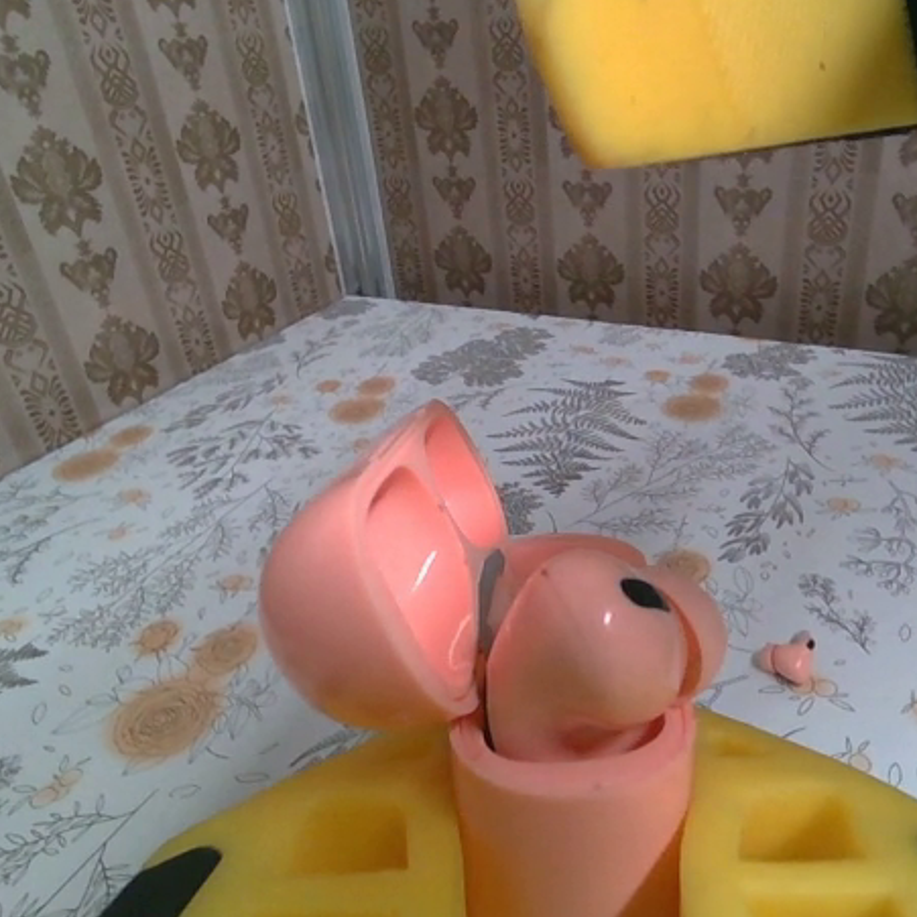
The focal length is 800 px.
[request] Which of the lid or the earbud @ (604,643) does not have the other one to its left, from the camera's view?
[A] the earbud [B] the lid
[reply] B
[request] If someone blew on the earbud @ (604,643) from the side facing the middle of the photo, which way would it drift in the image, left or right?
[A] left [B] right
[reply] B
